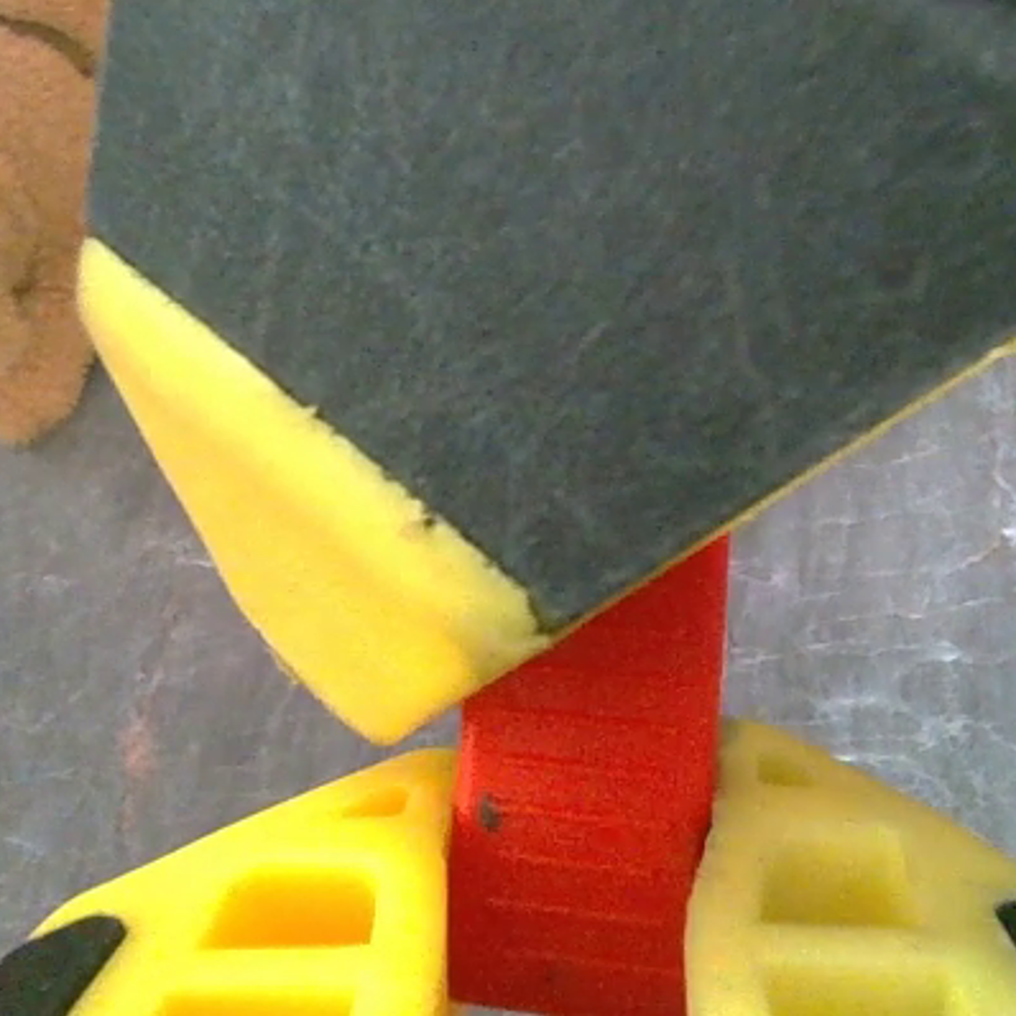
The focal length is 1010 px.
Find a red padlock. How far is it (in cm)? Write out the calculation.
Position in the image: (590, 790)
Opposite edges: (459, 759), (713, 786)
Size in pixels = √((713 - 459)² + (786 - 759)²) = 255 px
Physical size ≈ 1.9 cm
Distance from the camera = focal length · physical size / size in pixels = 1010 · 1.9 / 255 = 7.5 cm
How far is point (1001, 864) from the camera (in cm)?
6.7
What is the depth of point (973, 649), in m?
0.241
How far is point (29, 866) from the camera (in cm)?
29.6
